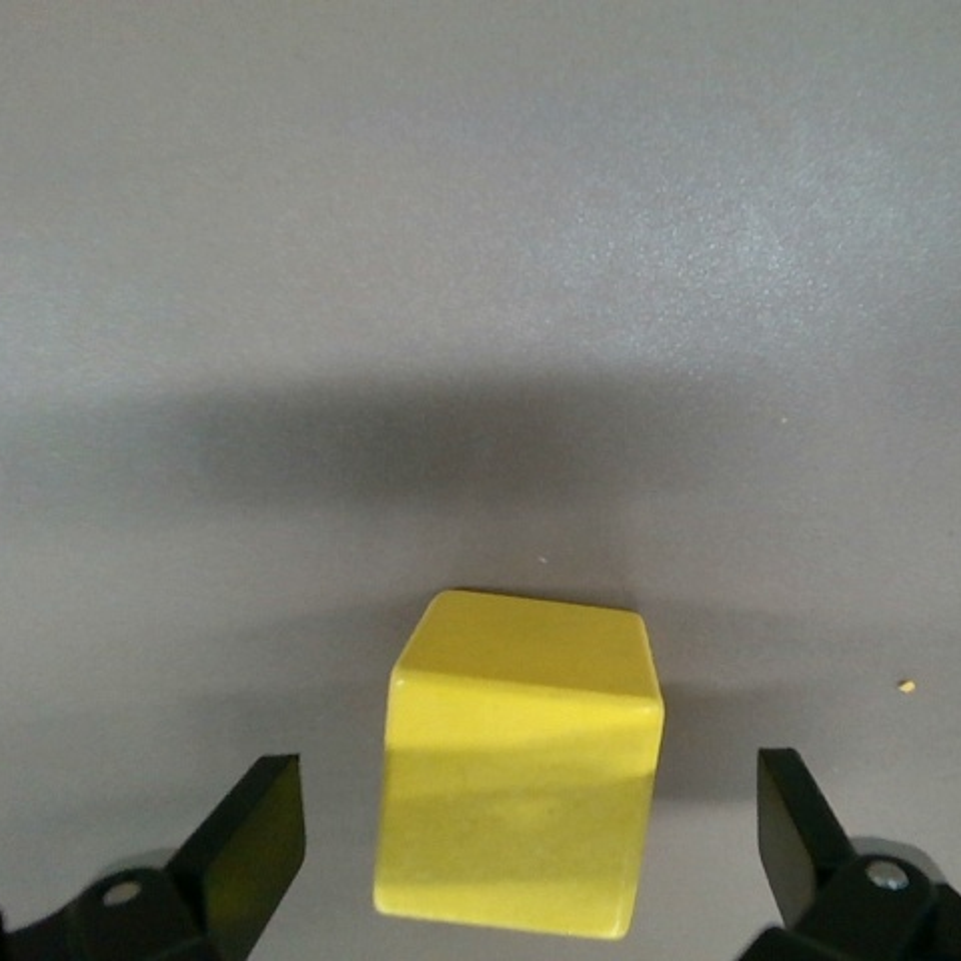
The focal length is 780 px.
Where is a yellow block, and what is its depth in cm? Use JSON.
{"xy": [525, 715], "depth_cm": 13.6}
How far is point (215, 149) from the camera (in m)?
0.161
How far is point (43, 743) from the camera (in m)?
0.185
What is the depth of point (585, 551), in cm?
17.6
